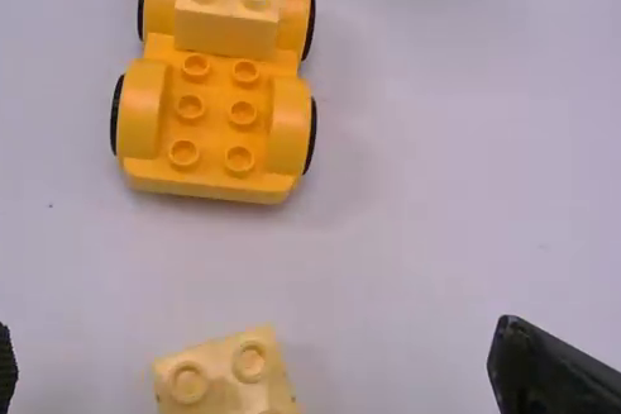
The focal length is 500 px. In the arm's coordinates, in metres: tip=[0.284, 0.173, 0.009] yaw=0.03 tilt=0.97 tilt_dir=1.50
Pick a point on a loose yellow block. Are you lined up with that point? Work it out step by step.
Loose yellow block: at (230, 401)
Where the gripper would land if lowered vertically: (234, 367)
Error right in the image: about 0.000 m
Error up in the image: about -0.008 m
Image right, in the arm's axes = (cos(yaw), sin(yaw)) = (cos(0.03), sin(0.03)) = (1.000, 0.030)
Image up, in the arm's axes = (-sin(yaw), cos(yaw)) = (-0.030, 1.000)
Move = error right * image right + error up * image up = 0.000 * (1.000, 0.030) + (-0.008) * (-0.030, 1.000) = (0.000, -0.008) m
New position = tip + move = (0.284, 0.173) + (0.000, -0.008) = (0.284, 0.165) m
Length of the move = sqrt(0.000^2 + (-0.008)^2) = 0.008 m
Lined up (within 0.02 m)? 0.008 < 0.02, so yes
